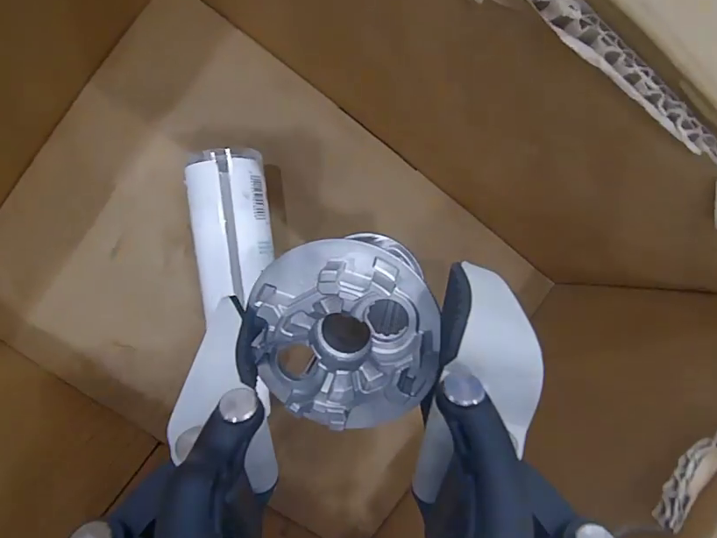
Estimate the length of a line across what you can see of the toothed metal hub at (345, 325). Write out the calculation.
True size: about 5.1 cm
Edge pixels: (335, 239), (357, 427)
Size in pixels = sqrt((357 - 335)^2 + (427 - 239)^2) = 189 px
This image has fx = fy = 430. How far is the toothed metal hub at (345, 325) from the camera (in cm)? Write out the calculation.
Depth = focal length * true size / size in pixels = 430 * 5.1 / 189 = 11.6 cm
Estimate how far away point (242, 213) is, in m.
0.20
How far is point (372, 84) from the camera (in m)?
0.19
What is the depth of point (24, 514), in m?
0.15
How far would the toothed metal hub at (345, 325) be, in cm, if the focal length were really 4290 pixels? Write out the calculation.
Depth = focal length * true size / size in pixels = 4290 * 5.1 / 189 = 115.8 cm
